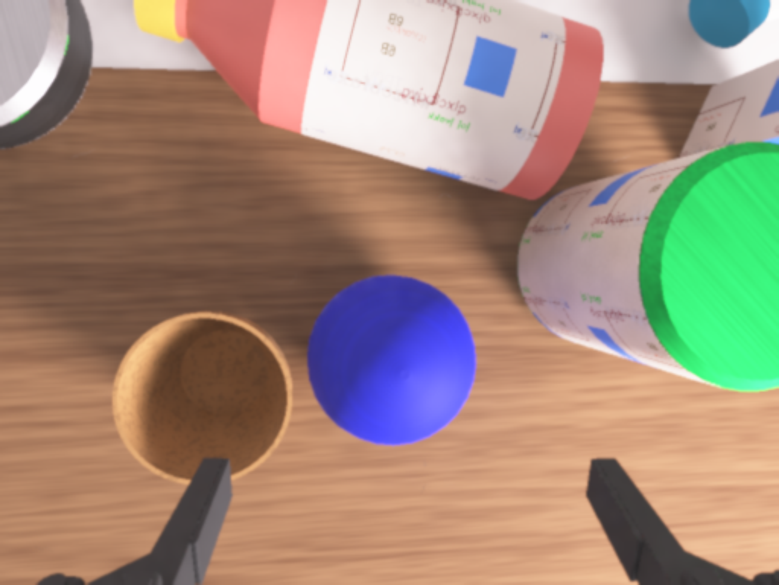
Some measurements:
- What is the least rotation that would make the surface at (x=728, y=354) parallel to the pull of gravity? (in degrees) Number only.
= 90
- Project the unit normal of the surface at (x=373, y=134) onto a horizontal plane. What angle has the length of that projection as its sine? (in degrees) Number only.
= 66
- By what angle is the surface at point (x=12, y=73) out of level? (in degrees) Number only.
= 0
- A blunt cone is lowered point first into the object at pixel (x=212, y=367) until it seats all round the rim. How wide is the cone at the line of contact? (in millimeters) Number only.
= 58
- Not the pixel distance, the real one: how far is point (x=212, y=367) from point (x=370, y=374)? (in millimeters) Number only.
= 88
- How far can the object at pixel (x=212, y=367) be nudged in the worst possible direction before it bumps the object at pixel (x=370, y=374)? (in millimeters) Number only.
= 7
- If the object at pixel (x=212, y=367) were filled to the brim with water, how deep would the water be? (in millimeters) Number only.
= 51
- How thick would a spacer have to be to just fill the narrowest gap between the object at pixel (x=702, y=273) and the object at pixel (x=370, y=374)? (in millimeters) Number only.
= 36
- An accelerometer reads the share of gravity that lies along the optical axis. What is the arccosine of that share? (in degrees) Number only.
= 8
